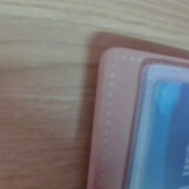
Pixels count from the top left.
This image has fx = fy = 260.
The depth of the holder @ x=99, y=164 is 8 centimeters.
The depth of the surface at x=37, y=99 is 8 centimeters.
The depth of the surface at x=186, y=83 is 9 centimeters.
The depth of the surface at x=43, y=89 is 8 centimeters.
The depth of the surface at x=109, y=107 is 8 centimeters.
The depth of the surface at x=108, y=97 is 8 centimeters.
